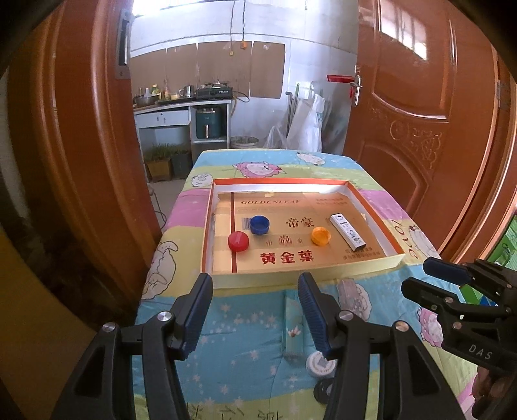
**Is the red bottle cap located at [237, 239] slimmer than 7 cm? Return a boolean.**
true

**The location of the blue cap located at [259, 223]: how do I move the red bottle cap located at [237, 239] there, using the camera's left/right, up/down and forward/back? Use cm. Positive means left and down and forward.**
[-3.0, -2.3, 3.0]

**If the red bottle cap located at [237, 239] had to go to where the shallow orange-rimmed tray located at [295, 204] is, what would the move be in the camera's left/right, up/down and forward/back directions? Use cm. Count left and down and forward as positive.**
[-10.0, -6.0, 9.5]

